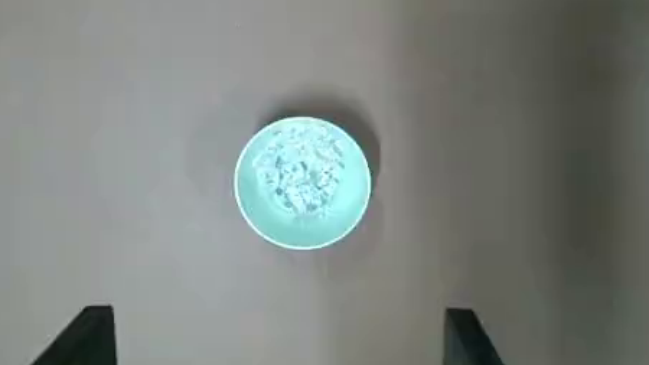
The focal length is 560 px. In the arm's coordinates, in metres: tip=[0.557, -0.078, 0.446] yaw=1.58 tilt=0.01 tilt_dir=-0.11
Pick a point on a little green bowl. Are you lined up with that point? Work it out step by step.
Little green bowl: at (286, 228)
Spot straight below the gripper: (312, 127)
Gap right in the image ≈ -0.027 m
Gap up in the image ≈ -0.108 m
Image right, in the arm's axes = (cos(yaw), sin(yaw)) = (cos(1.58), sin(1.58)) = (-0.009, 1.000)
Image up, in the arm's axes = (-sin(yaw), cos(yaw)) = (-1.000, -0.009)
Move = gap right * image right + gap up * image up = -0.027 * (-0.009, 1.000) + (-0.108) * (-1.000, -0.009) = (0.108, -0.026) m
Target = tip + move = (0.557, -0.078) + (0.108, -0.026) = (0.665, -0.104) m
Length of the move = sqrt(0.108^2 + (-0.026)^2) = 0.111 m
Lined up (within 0.02 m)? 0.111 >= 0.02, so no
